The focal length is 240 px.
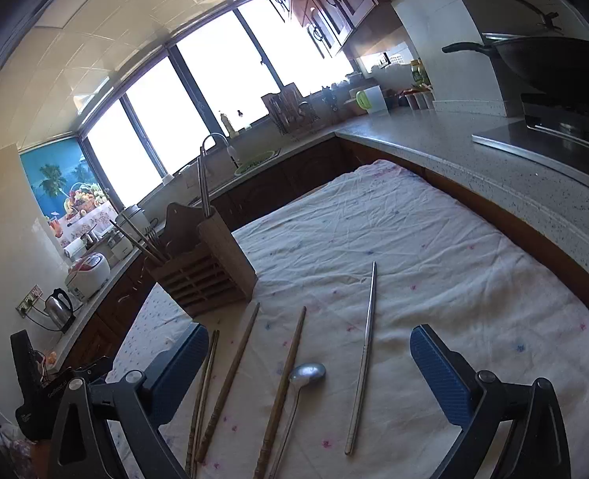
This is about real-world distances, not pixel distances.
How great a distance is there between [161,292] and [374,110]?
4.021 ft

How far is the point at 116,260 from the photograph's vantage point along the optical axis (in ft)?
5.13

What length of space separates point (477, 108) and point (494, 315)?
64.9 cm

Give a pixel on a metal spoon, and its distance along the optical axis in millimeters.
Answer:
(306, 372), 205 millimeters

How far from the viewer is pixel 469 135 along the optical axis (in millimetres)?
366

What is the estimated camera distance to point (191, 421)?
0.675 ft

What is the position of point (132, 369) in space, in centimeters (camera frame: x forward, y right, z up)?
(35.0, -32.6, -24.8)

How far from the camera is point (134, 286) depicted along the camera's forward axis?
1.24m

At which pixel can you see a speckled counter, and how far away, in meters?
[479, 157], 0.276 meters

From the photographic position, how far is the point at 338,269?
32.3cm

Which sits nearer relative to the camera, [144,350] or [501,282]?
[501,282]

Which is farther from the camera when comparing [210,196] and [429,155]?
[210,196]

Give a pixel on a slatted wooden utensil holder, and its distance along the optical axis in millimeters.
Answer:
(204,271), 348 millimeters

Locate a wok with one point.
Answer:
(551, 63)

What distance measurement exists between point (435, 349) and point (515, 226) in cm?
24.8

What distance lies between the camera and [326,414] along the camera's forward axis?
163mm

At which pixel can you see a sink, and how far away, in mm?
(255,164), 1487 mm

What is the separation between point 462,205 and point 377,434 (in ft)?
1.06

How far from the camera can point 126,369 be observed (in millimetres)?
357

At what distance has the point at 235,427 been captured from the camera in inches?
7.21

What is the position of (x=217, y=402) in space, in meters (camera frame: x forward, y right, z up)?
(0.213, -0.088, -0.177)

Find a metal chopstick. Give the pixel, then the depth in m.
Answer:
[363,358], 0.191 m

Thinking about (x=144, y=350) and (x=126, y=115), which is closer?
(x=144, y=350)
